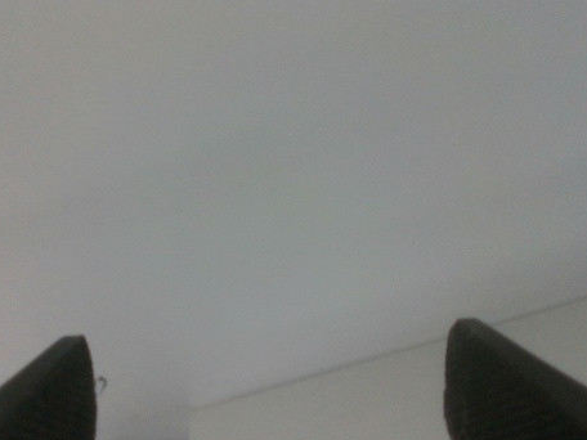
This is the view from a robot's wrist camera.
- Compute the norm of the vector from the spot at pixel x=482, y=324 to the spot at pixel x=380, y=153. In mm, please.
- 442 mm or so.
- Can you tell me whether the spot at pixel x=130, y=21 or the spot at pixel x=568, y=273 is closer to the camera?
- Pretty sure it's the spot at pixel x=130, y=21.
- Give me the direct distance from the spot at pixel x=578, y=68 to the spot at pixel x=568, y=273. In mm, please.
- My estimate is 226 mm.
- How much farther away does the spot at pixel x=4, y=220 sit than the spot at pixel x=482, y=324? In mm, please.
- It's 406 mm farther away.
- how far away is the spot at pixel x=380, y=153 from the camera in this shot
In mm, please.
- It's roughly 547 mm from the lens.
- Please report the distance between the lens and the spot at pixel x=578, y=68. In mm, please.
- Somewhere near 537 mm.
